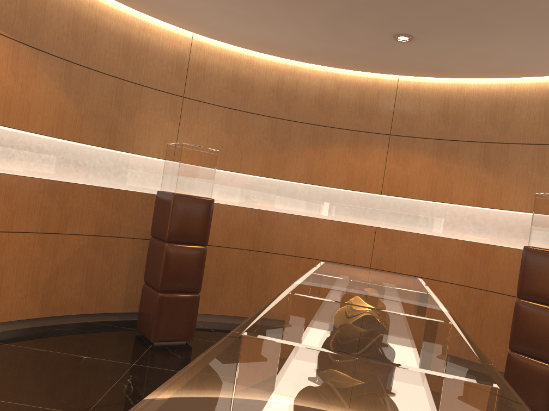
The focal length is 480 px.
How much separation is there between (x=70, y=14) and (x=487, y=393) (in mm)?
4842

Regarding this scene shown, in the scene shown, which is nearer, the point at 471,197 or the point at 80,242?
the point at 80,242

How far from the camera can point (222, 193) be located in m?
5.82

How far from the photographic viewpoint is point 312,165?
19.8ft

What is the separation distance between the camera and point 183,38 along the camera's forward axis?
17.9 feet

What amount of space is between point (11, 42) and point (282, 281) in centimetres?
382

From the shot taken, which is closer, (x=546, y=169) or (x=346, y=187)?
(x=546, y=169)

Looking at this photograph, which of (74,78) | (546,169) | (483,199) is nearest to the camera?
(74,78)

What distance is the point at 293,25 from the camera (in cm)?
477

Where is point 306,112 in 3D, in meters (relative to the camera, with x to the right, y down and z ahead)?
(0.40, -1.16, 6.02)

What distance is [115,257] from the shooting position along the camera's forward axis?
5.21m

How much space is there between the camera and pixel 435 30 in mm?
4380

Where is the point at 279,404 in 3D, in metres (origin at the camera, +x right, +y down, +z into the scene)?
(0.01, 0.30, 0.73)

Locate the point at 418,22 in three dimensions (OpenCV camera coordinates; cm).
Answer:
(127, -162, 426)

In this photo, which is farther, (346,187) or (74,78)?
(346,187)

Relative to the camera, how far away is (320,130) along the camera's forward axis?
19.8 feet

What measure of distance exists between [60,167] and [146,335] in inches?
72.5

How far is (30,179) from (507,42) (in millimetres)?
4545

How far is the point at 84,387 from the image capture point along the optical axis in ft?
11.5

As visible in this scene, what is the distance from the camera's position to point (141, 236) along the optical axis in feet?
17.6

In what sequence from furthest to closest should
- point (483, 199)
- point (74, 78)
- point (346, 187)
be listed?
point (346, 187)
point (483, 199)
point (74, 78)

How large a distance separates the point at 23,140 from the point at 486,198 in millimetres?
4826

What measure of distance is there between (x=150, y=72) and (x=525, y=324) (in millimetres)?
4506
